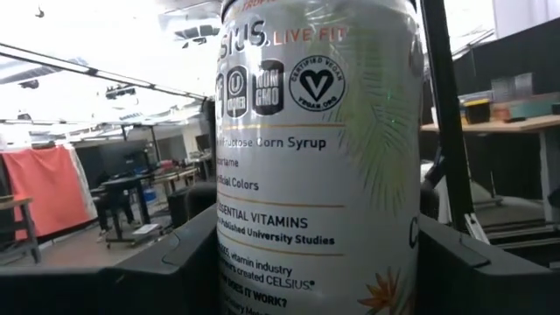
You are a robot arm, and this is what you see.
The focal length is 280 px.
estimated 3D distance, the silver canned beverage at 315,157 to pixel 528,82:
3.69 metres
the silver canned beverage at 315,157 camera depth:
0.06 metres
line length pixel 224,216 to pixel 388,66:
0.05 metres
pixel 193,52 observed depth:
4.30 metres
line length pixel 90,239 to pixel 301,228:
5.41 metres
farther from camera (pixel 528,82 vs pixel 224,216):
Pixel 528,82
